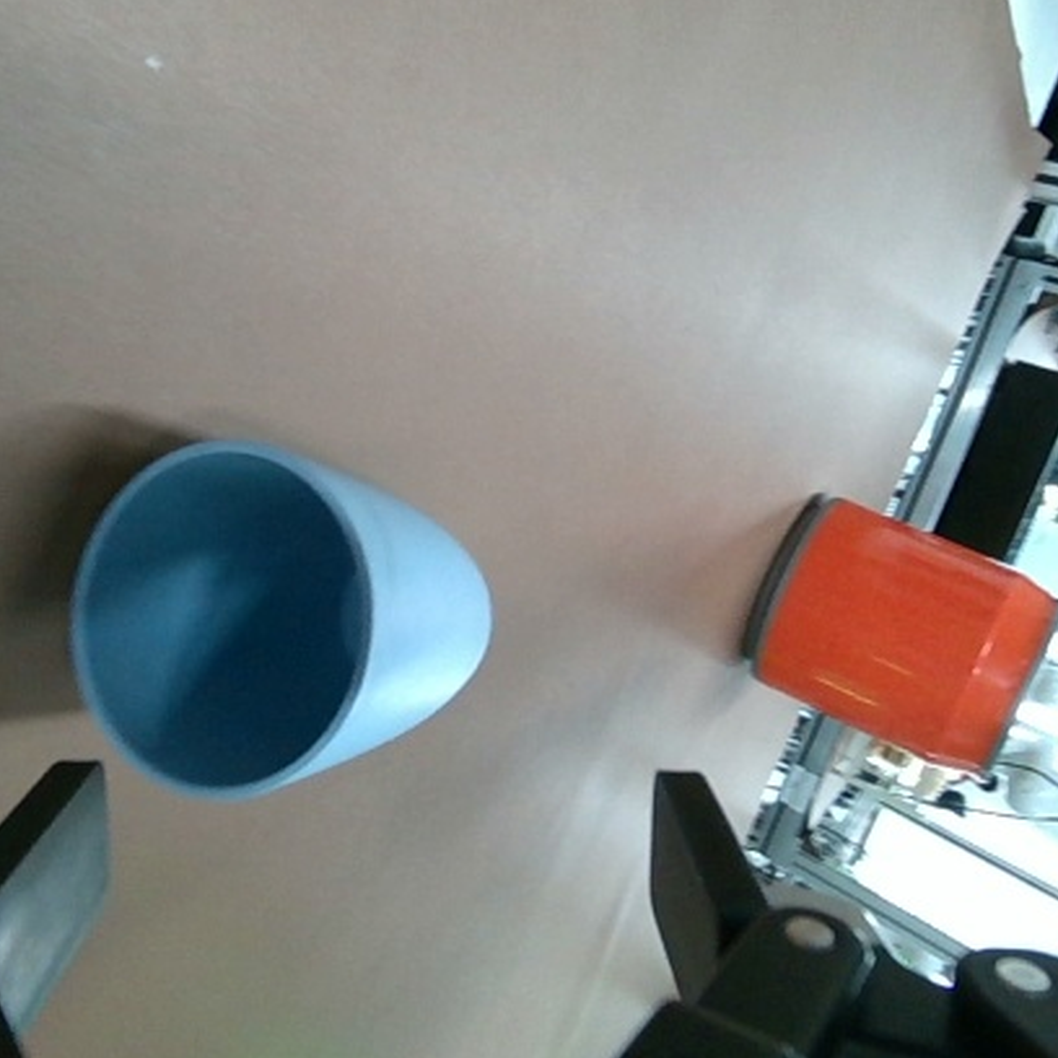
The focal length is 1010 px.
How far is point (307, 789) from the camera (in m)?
0.362
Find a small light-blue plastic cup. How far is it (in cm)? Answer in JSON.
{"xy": [276, 615], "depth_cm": 28.7}
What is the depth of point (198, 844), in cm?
32.0
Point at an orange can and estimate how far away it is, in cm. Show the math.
Position in the image: (882, 623)
Edges: (855, 724), (939, 537)
Apparent span = sqrt((939 - 855)^2 + (724 - 537)^2) = 205 px
Real span: about 16.4 cm
Depth = focal length * real span / apparent span = 1010 * 16.4 / 205 = 80.8 cm
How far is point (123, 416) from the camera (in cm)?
23.4
